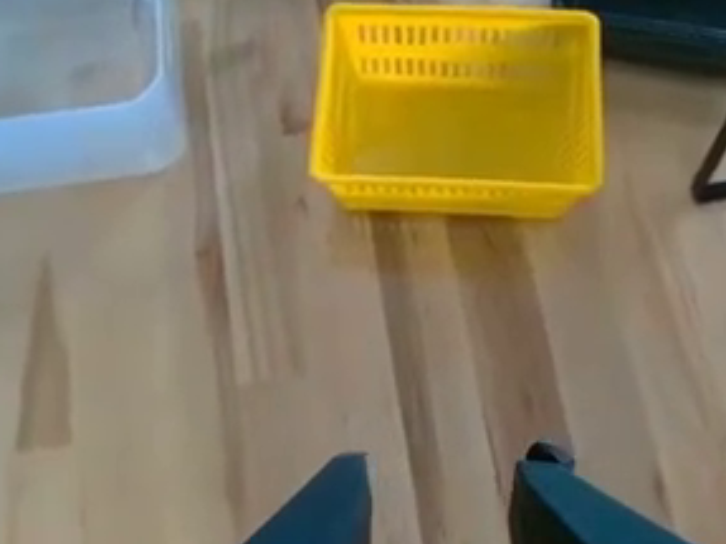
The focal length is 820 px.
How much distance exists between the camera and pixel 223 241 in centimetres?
48.9

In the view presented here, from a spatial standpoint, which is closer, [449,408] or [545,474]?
[545,474]

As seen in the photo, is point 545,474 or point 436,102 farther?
point 436,102

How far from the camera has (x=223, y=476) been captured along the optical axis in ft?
1.430

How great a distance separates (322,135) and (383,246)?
0.074 metres

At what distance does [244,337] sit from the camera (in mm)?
466

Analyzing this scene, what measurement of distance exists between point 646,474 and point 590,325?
87 mm

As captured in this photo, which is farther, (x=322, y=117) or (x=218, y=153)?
(x=218, y=153)

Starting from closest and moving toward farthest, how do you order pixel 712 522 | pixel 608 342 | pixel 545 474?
pixel 545 474
pixel 712 522
pixel 608 342

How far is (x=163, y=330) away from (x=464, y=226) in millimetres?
184

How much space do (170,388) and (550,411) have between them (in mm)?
210

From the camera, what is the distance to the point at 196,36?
0.545 meters

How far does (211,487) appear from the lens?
0.434 meters

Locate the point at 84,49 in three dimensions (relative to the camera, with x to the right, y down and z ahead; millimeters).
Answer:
(-179, -142, 544)

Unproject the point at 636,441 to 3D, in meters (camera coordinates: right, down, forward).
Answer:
(0.147, 0.091, 0.434)

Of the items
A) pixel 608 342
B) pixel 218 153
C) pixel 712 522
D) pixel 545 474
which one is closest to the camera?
pixel 545 474

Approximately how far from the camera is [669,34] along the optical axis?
496 millimetres

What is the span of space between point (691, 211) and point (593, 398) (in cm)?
13.0

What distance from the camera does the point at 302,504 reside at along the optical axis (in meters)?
0.086

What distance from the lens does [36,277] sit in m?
0.485

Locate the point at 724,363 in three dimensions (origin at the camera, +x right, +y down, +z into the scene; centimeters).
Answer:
(19.9, 5.1, 44.9)

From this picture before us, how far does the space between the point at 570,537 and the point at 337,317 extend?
1.280ft

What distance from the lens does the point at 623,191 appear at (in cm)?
49.1
